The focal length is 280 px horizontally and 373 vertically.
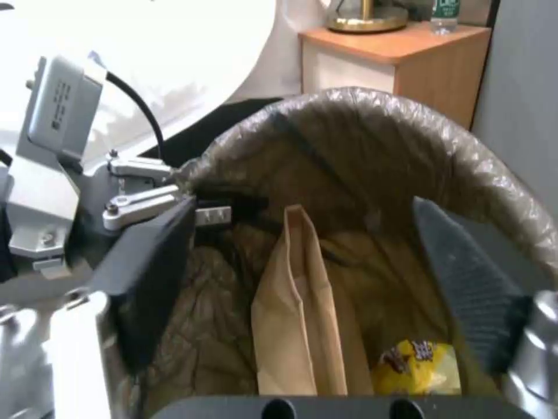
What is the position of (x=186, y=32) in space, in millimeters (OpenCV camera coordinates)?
(-226, -318, 683)

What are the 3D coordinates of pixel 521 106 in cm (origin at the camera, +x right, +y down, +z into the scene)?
(56.6, -17.8, 65.5)

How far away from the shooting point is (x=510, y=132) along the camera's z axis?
2.261ft

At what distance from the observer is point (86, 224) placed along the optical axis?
0.634 feet

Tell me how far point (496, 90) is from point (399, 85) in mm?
317

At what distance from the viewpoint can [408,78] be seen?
0.583m

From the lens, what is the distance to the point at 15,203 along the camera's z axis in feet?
0.562

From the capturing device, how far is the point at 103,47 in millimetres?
630

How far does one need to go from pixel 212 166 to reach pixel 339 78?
602 mm

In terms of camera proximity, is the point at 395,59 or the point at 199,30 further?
the point at 199,30

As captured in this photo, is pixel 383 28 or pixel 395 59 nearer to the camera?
pixel 395 59

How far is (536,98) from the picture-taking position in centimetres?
62.6

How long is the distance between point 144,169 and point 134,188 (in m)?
0.014

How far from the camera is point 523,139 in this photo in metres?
0.665

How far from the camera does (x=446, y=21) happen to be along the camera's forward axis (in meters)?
0.654

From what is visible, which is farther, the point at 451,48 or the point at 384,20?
the point at 384,20

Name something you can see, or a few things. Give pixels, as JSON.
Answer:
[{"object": "brown paper bag", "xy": [299, 315]}]

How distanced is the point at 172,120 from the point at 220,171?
568 millimetres
